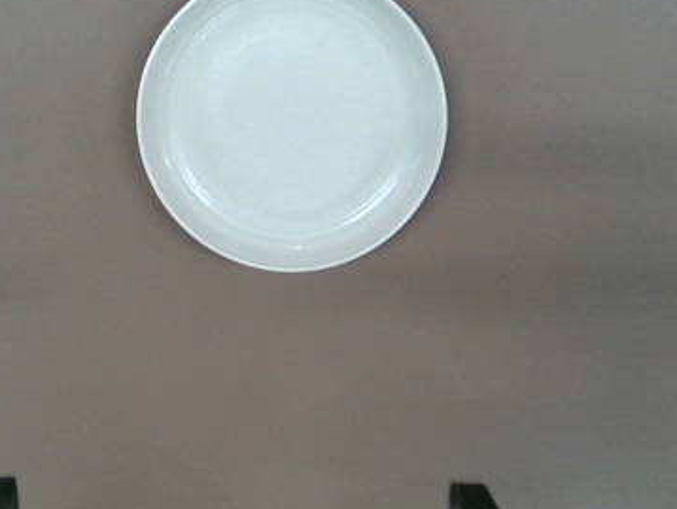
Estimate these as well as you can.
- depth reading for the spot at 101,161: 49.0 centimeters
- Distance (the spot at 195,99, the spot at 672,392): 41.5 centimeters
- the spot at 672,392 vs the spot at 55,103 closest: the spot at 55,103
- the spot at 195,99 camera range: 47.2 centimeters
